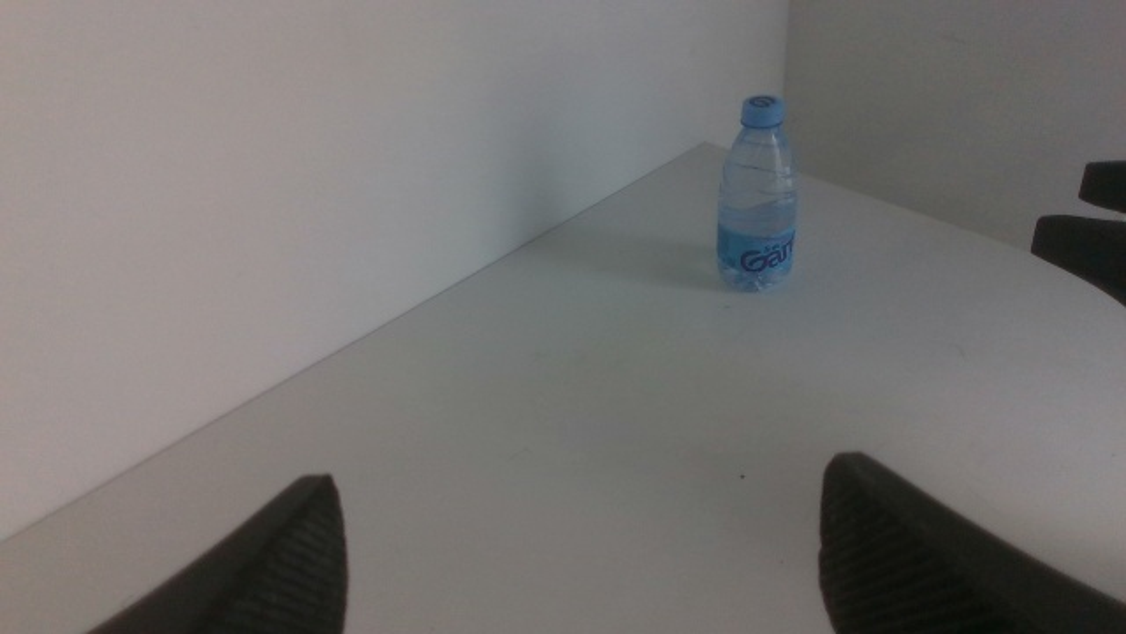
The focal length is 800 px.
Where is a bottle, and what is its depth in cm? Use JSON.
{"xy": [757, 187], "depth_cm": 62.2}
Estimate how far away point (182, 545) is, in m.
0.552
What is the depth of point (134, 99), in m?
0.492
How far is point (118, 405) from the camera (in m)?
0.576
